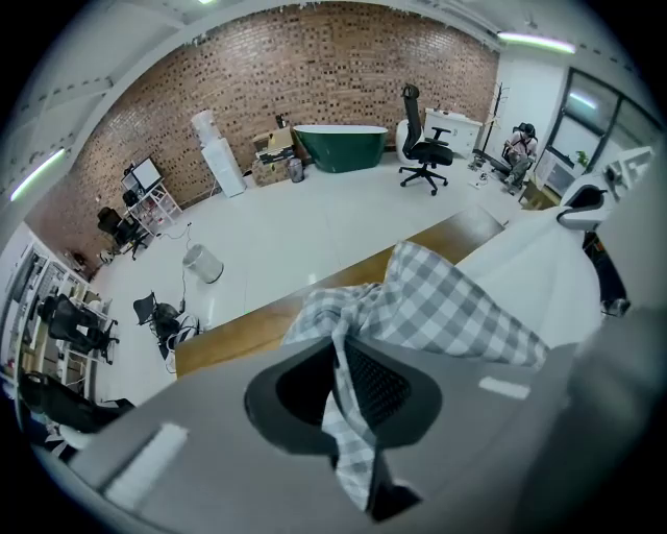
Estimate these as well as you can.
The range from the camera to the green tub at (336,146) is 188.8 centimetres.
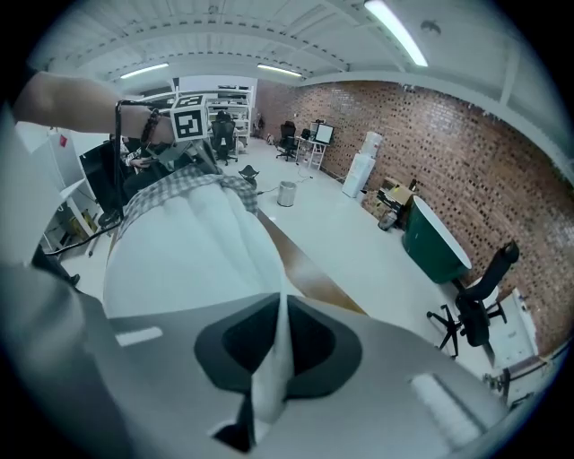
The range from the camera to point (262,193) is 221.8 centimetres.
